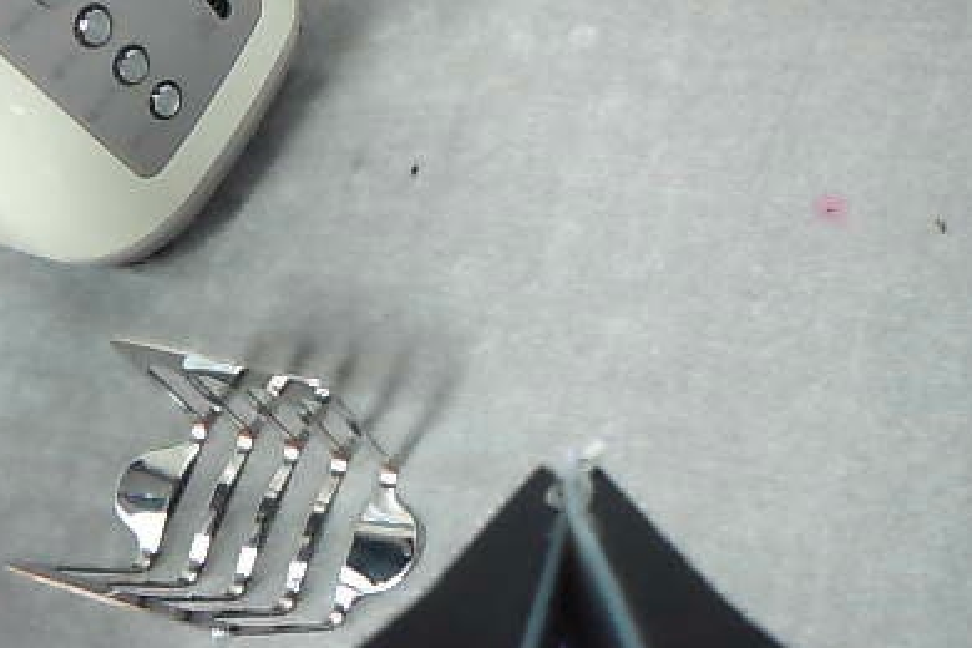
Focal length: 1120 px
- gripper tip distance to the button at column 133, row 61: 30 centimeters
- the toaster offset left or right of the jaws: 16 centimeters left
- the toaster vertical displacement from fingertip boresight, wrist camera: 2 centimeters up
